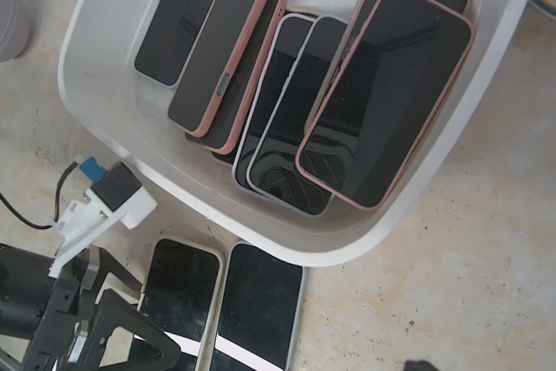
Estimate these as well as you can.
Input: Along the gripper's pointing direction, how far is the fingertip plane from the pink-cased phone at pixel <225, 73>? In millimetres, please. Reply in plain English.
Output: The forward offset of the pink-cased phone at pixel <225, 73> from the gripper's fingertips along the gripper's pointing direction is 255 mm.
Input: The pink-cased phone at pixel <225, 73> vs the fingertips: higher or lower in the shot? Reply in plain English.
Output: In the shot, the pink-cased phone at pixel <225, 73> appears higher than the fingertips.
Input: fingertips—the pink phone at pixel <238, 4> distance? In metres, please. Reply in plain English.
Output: The distance separating the pink phone at pixel <238, 4> from the fingertips is 0.302 m.
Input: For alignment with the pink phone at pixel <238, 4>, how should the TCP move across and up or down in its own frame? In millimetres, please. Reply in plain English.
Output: The alignment correction needed for the pink phone at pixel <238, 4> in the gripper's frame is 11 mm left and 85 mm up.
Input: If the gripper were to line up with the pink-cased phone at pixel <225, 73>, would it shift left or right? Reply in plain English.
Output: The pink-cased phone at pixel <225, 73> lies to the gripper's left.
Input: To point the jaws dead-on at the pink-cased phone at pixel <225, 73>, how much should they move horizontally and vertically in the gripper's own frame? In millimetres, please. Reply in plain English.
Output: The alignment correction needed for the pink-cased phone at pixel <225, 73> in the gripper's own frame is 23 mm left and 31 mm up.
